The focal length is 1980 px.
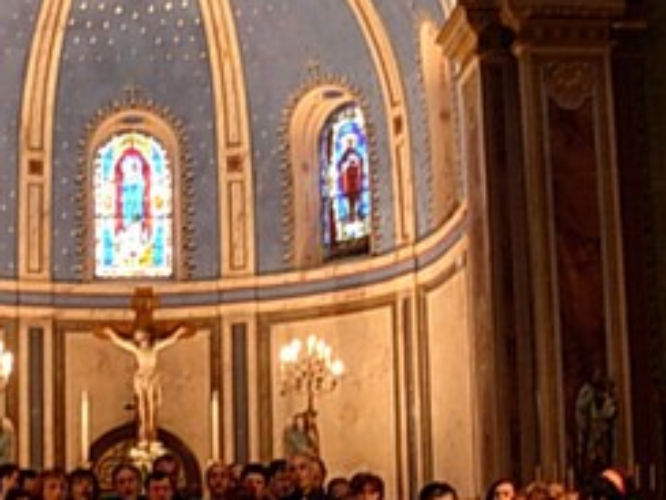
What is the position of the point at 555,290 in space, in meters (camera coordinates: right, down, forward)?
(1.95, 0.36, 17.62)

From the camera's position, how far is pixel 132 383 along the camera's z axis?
25.9m

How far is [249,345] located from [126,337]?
1667mm

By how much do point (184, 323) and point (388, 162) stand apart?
11.5 feet

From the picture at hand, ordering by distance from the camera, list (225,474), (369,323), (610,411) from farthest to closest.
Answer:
(369,323) > (610,411) > (225,474)

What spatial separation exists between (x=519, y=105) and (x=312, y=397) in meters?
7.85

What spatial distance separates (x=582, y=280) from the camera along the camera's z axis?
17.7 metres

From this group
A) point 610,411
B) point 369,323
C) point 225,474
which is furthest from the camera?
point 369,323

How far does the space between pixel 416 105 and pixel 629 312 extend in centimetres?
724

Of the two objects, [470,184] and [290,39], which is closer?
[470,184]

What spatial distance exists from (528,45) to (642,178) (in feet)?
5.35

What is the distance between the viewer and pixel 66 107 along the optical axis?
2645cm

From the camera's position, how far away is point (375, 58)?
82.2ft

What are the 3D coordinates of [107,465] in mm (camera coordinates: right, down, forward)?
(-2930, 2809, 25660)

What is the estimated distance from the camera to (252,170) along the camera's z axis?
26400mm

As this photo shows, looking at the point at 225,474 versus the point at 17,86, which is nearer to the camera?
the point at 225,474

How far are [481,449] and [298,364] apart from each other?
23.3 feet

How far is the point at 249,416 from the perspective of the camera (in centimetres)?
2570

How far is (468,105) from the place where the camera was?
19.3m

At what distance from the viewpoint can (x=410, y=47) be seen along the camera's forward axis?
2426 centimetres

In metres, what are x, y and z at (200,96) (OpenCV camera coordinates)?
(-1.78, -2.05, 26.57)

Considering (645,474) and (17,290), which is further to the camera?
(17,290)

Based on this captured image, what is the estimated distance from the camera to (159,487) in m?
11.6
